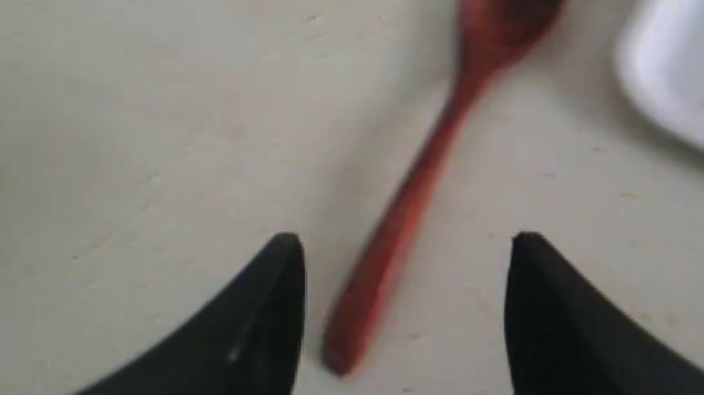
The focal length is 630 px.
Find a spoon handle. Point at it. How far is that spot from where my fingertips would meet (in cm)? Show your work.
Where the fingertips would meet: pixel (407, 277), depth ≈ 12.0 cm
Spoon handle: pixel (375, 278), depth ≈ 20.7 cm
Ahead = object depth - fingertip depth = 20.7 - 12.0 = 8.7 cm
Right of the fingertips ≈ -1.1 cm
Down from the fingertips ≈ 2.3 cm
Total distance = √(ahead² + right² + down²) = √(8.7² + (-1.1)² + 2.3²) = 9.1 cm
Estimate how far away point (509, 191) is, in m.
0.226
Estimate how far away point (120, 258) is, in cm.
23.5
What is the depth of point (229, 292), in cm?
9.2
